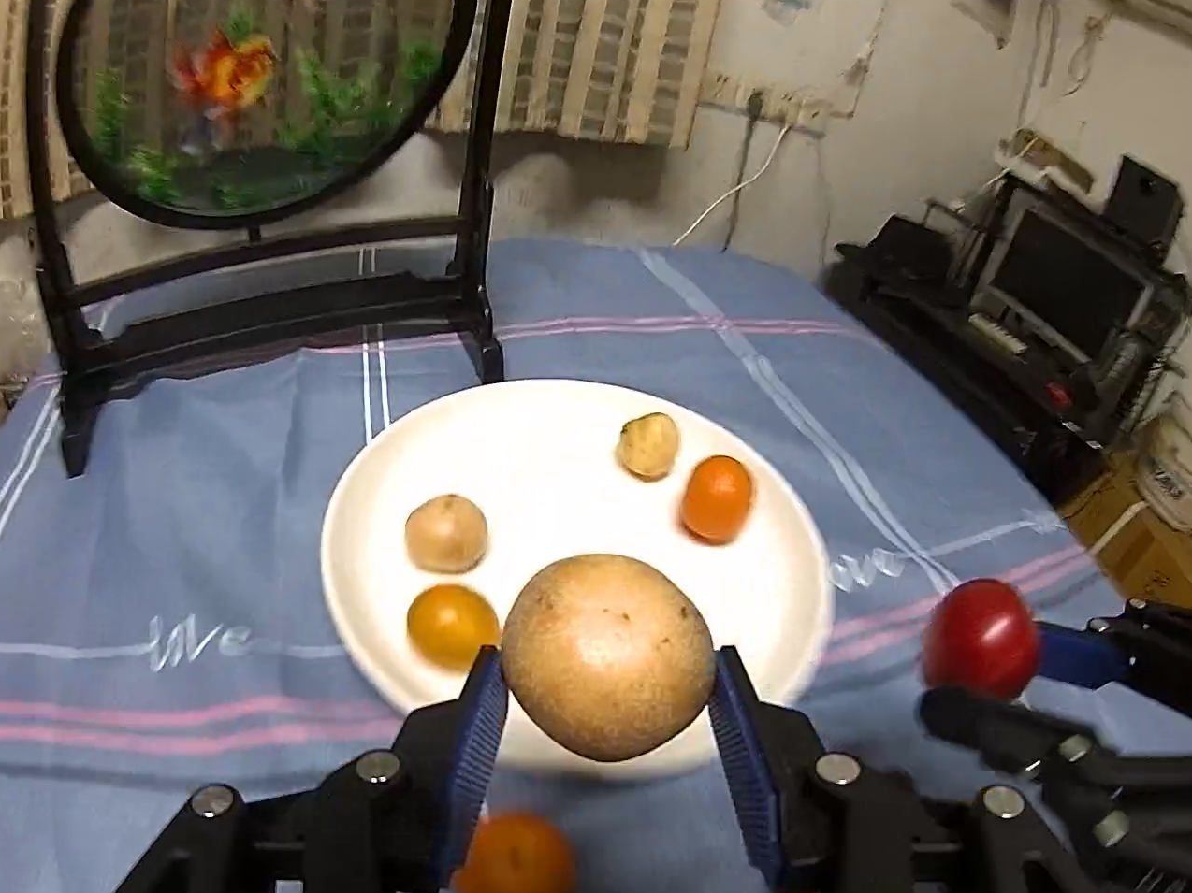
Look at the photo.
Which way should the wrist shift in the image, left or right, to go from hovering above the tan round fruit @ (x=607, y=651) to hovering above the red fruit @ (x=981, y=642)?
right
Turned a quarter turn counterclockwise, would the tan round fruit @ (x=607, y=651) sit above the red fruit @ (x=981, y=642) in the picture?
no
